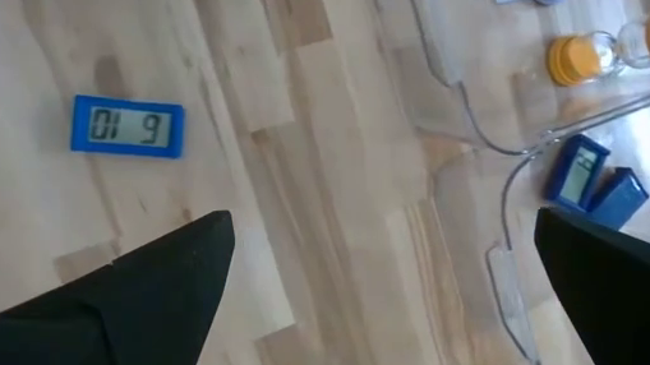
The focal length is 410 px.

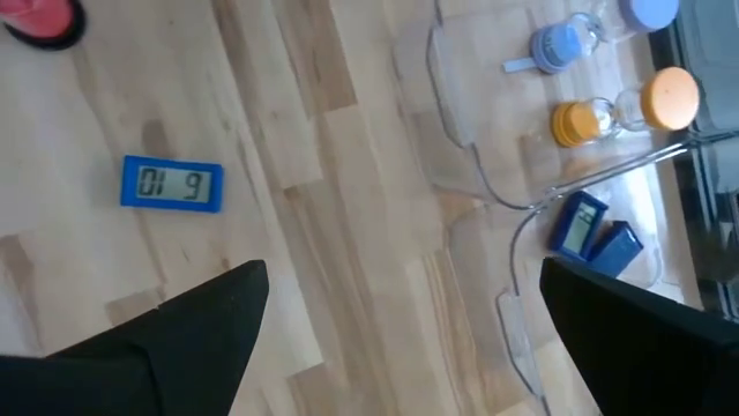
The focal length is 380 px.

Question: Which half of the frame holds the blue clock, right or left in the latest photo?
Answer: left

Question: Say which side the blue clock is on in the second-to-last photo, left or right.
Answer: left

